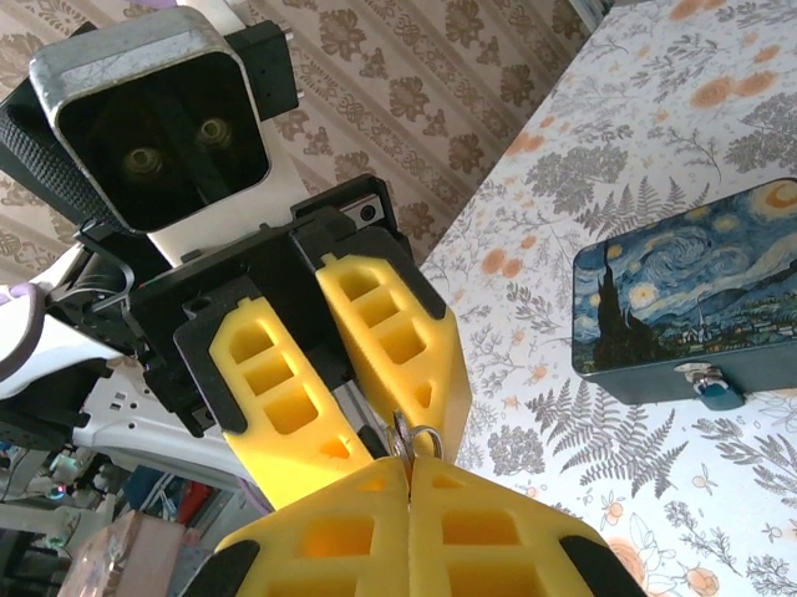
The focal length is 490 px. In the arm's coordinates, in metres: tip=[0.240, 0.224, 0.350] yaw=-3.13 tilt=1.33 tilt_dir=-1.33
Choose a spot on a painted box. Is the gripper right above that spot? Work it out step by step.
Painted box: at (660, 300)
Going straight down, the gripper lands: below the picture
Error right in the picture ≈ 0.025 m
Error up in the picture ≈ 0.217 m
Picture right, in the arm's axes = (cos(yaw), sin(yaw)) = (cos(-3.13), sin(-3.13)) = (-1.000, -0.012)
Picture up, in the arm's axes = (-sin(yaw), cos(yaw)) = (0.012, -1.000)
Move = error right × picture right + error up × picture up = 0.025 × (-1.000, -0.012) + 0.217 × (0.012, -1.000) = (-0.022, -0.217) m
New position = tip + move = (0.240, 0.224) + (-0.022, -0.217) = (0.218, 0.007) m
Distance to move = √((-0.022)² + (-0.217)²) = 0.218 m
Lined up (within 0.02 m)? 0.218 ≥ 0.02, so no
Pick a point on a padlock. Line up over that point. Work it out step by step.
Padlock: at (719, 393)
Going straight down, the gripper lands: below the picture
Error right in the picture ≈ 0.024 m
Error up in the picture ≈ 0.159 m
Picture right, in the arm's axes = (cos(yaw), sin(yaw)) = (cos(-3.13), sin(-3.13)) = (-1.000, -0.012)
Picture up, in the arm's axes = (-sin(yaw), cos(yaw)) = (0.012, -1.000)
Move = error right × picture right + error up × picture up = 0.024 × (-1.000, -0.012) + 0.159 × (0.012, -1.000) = (-0.022, -0.159) m
New position = tip + move = (0.240, 0.224) + (-0.022, -0.159) = (0.218, 0.065) m
Distance to move = √((-0.022)² + (-0.159)²) = 0.161 m
Lined up before moving (within 0.02 m)? 0.161 ≥ 0.02, so no
